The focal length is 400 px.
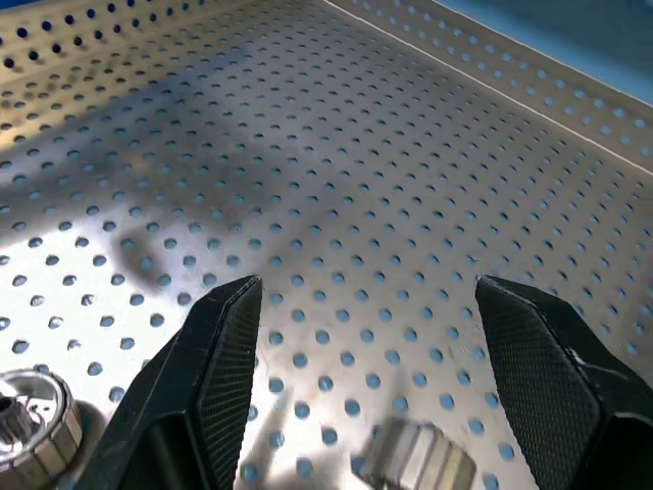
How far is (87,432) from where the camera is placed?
14.8 centimetres

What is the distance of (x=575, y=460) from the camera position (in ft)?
0.204

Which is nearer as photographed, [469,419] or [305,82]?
[469,419]

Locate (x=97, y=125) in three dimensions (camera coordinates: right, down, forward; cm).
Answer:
(-13.8, -7.4, 24.5)

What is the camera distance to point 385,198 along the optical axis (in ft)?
0.799

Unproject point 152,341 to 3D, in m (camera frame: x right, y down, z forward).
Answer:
(-0.073, 0.042, 0.174)

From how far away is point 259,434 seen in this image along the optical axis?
159 millimetres

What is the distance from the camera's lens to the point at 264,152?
251mm

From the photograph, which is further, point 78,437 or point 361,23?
point 361,23

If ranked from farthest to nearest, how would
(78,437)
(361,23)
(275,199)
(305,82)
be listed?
(361,23) → (305,82) → (275,199) → (78,437)

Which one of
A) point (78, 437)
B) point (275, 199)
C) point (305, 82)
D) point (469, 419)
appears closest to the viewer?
point (78, 437)

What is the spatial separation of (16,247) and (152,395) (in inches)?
7.00

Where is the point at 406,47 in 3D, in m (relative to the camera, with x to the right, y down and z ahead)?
(0.077, -0.177, 0.355)

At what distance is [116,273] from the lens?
190 millimetres

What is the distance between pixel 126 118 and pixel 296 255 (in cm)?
14.6

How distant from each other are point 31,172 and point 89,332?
108mm

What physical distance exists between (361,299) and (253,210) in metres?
0.078

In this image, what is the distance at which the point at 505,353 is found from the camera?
0.087m

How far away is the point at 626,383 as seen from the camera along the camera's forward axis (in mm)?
61

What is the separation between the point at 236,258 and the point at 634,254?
9.62 inches

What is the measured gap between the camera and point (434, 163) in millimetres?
269

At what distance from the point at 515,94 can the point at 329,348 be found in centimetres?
27.6

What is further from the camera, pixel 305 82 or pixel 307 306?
pixel 305 82
